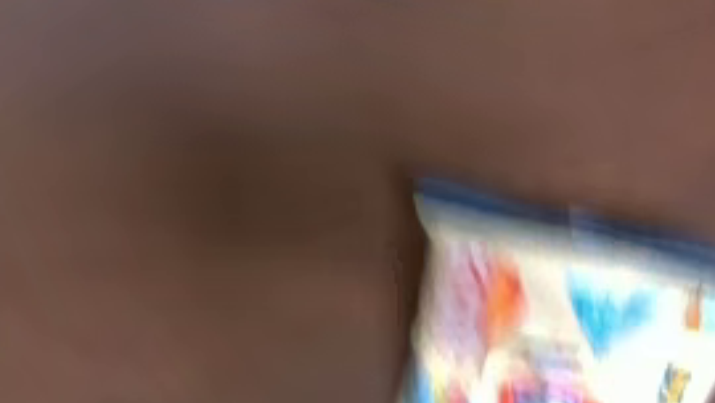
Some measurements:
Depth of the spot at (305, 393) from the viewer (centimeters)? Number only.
30.5
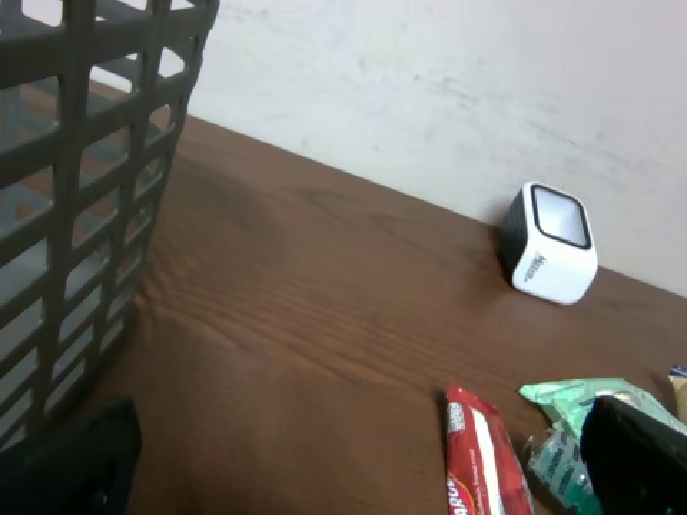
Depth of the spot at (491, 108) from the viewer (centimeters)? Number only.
54.3
